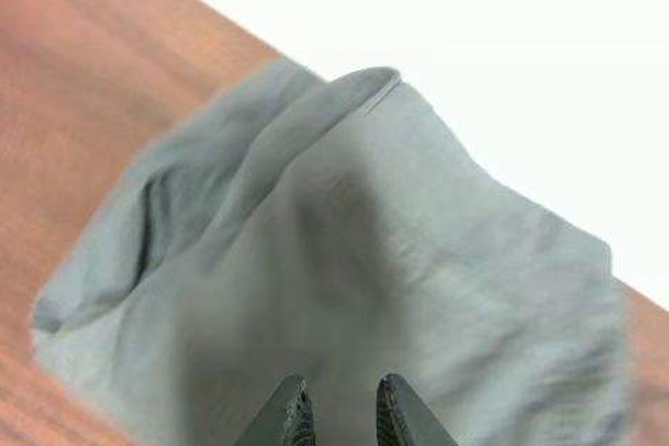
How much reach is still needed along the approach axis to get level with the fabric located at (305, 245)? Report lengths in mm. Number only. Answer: 145
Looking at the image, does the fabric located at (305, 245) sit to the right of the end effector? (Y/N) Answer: N
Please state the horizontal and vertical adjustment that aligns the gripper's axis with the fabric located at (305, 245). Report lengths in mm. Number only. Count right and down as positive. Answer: (-20, 38)
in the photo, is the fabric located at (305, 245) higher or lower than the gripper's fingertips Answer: higher
